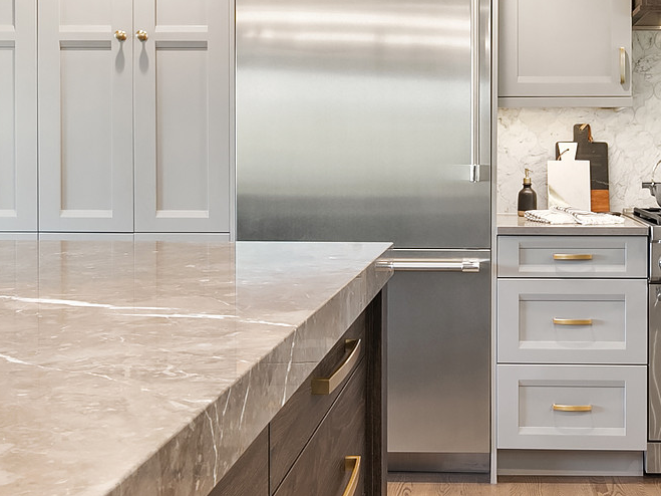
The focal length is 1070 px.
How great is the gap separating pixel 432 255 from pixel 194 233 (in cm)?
87

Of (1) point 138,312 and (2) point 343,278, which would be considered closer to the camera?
(1) point 138,312

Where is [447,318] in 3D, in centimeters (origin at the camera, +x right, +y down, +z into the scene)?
(42, 25, 374)

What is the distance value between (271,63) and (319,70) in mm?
171

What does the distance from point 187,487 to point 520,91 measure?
343 cm

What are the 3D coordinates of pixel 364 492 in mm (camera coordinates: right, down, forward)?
(69, 486, 2099)

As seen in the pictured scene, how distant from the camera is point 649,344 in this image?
3621mm

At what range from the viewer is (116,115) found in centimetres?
396

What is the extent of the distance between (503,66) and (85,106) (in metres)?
1.52

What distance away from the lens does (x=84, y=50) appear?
397cm

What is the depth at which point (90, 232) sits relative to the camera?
398 cm

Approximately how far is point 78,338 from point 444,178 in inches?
107

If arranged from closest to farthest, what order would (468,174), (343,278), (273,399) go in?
(273,399)
(343,278)
(468,174)

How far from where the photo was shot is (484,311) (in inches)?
147

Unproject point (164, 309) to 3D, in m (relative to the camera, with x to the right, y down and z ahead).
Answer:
(-0.20, 0.08, 1.32)

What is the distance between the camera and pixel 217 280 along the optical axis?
5.38 feet

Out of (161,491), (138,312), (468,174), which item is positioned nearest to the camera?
(161,491)

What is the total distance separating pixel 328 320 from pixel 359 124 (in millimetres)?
2471

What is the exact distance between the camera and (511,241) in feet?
12.2

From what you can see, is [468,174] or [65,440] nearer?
[65,440]

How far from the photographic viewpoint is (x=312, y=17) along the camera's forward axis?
380cm

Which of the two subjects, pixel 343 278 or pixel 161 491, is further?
pixel 343 278

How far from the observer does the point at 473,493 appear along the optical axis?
3592 mm
